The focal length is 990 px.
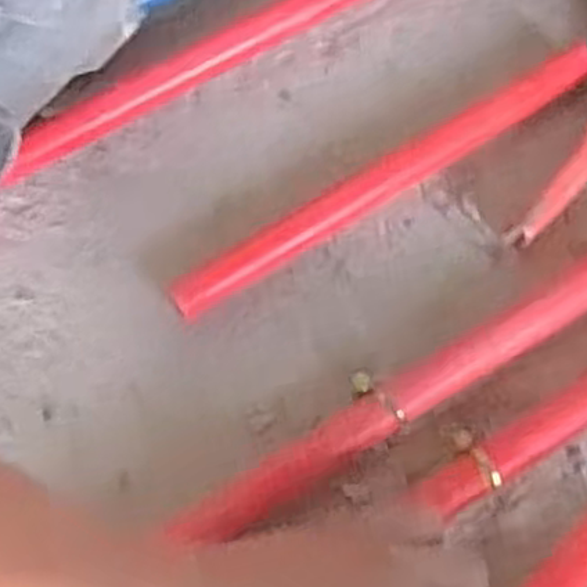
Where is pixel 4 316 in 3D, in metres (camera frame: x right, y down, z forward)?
(-0.142, 0.011, 0.489)

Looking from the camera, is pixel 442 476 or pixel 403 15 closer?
pixel 442 476

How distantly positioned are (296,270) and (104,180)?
113 millimetres

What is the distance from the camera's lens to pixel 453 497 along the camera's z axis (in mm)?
423

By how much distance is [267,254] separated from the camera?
471mm

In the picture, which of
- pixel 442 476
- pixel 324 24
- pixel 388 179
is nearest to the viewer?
pixel 442 476

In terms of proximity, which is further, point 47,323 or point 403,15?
point 403,15

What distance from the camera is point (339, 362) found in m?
0.464

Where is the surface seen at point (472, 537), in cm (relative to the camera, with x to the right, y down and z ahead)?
(8.3, 11.3, 44.9)

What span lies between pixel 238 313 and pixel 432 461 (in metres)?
0.118

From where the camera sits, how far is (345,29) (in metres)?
0.536

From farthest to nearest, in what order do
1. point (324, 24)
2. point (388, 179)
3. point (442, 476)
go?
point (324, 24), point (388, 179), point (442, 476)

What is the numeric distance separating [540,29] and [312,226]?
17.1 cm

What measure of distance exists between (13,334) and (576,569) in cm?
28.2

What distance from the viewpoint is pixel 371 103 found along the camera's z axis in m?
0.525

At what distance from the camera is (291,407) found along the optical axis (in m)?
0.458

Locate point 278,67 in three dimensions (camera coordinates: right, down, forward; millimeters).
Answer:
(-7, -119, 526)

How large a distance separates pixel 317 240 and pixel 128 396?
0.117 metres

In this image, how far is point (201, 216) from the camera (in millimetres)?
504

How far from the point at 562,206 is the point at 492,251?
0.128ft

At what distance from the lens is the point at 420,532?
380 mm

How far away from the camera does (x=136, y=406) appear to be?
0.465 meters

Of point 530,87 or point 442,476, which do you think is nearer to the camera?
point 442,476
